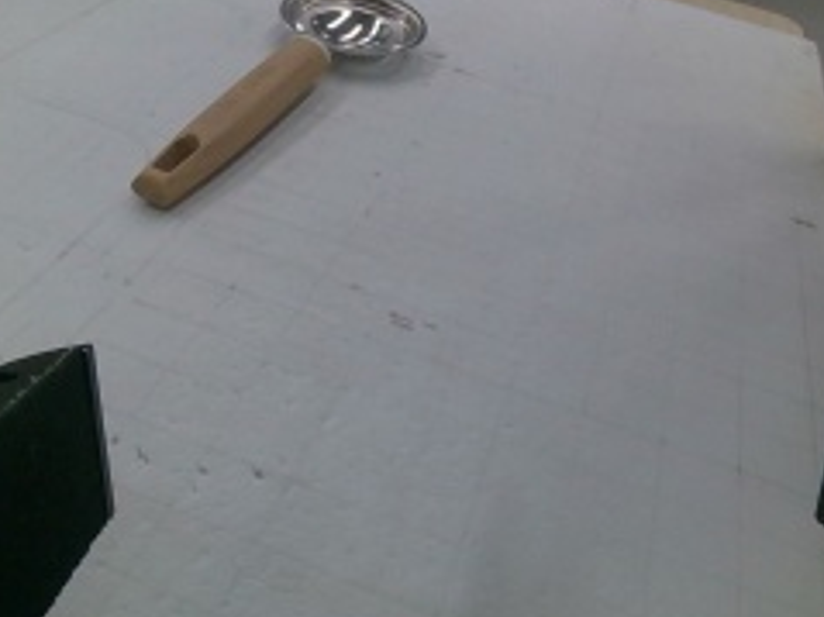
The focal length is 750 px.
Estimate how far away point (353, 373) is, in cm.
22.9
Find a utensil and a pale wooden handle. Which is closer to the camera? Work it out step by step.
Utensil: at (356, 22), depth ≈ 37.8 cm
Pale wooden handle: at (274, 87), depth ≈ 30.8 cm
Compare the depths: 30.8 < 37.8
Closer to the camera: pale wooden handle
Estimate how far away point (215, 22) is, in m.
0.378
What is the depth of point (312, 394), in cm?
22.0
